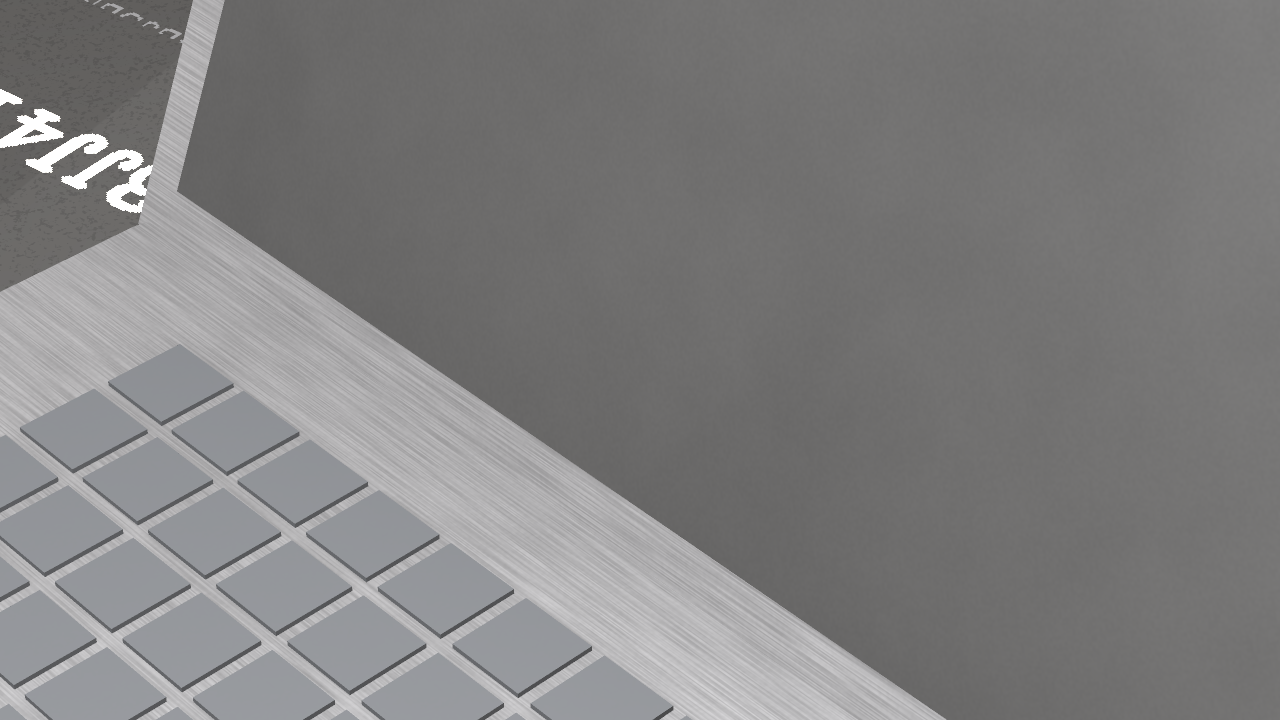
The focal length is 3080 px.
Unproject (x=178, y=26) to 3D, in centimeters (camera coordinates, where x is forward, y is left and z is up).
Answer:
(67.4, 10.1, 7.3)

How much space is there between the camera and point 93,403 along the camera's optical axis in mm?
548

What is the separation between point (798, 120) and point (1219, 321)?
0.08m

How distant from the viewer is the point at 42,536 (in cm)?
52.0

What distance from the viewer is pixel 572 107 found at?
1.693 ft

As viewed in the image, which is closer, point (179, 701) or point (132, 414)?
point (179, 701)

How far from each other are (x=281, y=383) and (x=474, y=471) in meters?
0.04

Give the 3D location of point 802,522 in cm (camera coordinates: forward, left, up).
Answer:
(49.0, -2.6, -2.6)

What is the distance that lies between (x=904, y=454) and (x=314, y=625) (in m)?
0.10

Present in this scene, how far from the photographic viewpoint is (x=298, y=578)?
51.1 centimetres

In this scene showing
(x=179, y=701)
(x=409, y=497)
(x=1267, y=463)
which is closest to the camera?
(x=1267, y=463)

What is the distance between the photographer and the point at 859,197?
1.564 feet

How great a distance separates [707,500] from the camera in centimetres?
50.3

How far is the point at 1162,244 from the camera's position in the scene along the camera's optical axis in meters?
0.44

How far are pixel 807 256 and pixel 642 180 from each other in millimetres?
37

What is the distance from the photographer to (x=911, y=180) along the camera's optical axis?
0.47 meters

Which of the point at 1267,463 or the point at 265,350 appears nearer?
the point at 1267,463

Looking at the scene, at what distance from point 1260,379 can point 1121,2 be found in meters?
0.06

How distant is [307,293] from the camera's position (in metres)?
0.56

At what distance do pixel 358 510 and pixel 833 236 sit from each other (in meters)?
0.10

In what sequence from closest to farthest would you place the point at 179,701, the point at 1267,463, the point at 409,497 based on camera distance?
the point at 1267,463 → the point at 179,701 → the point at 409,497

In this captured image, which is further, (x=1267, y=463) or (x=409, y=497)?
(x=409, y=497)

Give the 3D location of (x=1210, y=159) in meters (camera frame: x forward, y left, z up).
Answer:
(0.434, -0.080, 0.028)
